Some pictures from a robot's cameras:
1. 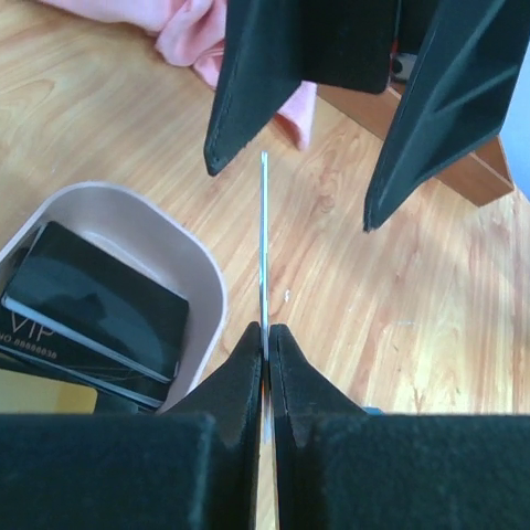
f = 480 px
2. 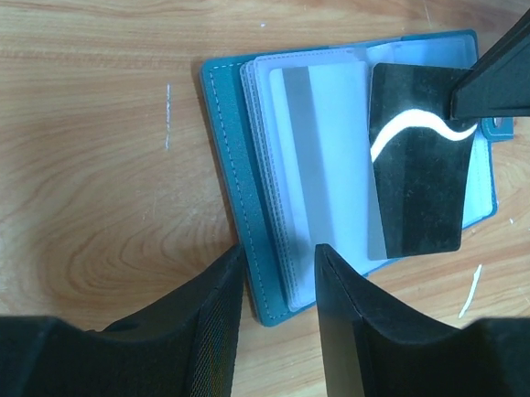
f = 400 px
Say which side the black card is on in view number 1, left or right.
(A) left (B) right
(A) left
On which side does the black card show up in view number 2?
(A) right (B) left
(A) right
